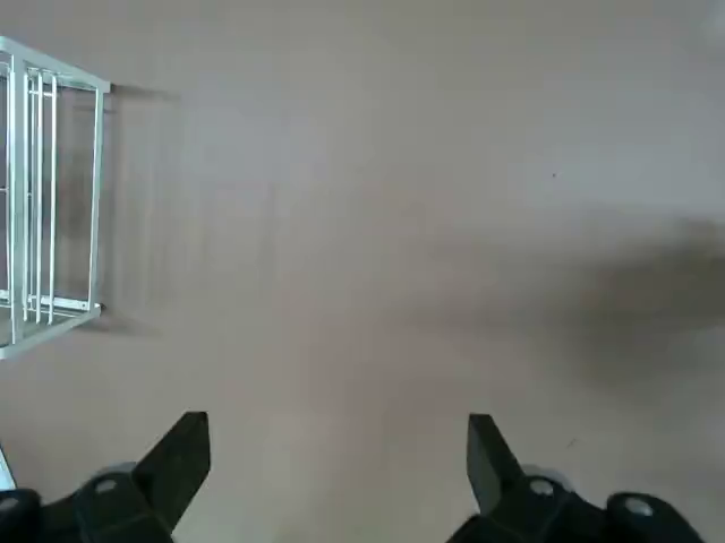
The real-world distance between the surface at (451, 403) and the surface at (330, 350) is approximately 19.5 centimetres.
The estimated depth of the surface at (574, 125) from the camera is 57.4 centimetres.
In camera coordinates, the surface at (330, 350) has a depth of 63.1 centimetres.
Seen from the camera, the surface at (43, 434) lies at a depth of 65.8 centimetres.
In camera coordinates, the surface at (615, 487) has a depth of 66.9 centimetres.
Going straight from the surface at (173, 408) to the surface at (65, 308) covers 21.0 centimetres.
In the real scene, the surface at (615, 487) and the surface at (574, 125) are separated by 54.3 centimetres, point to point.
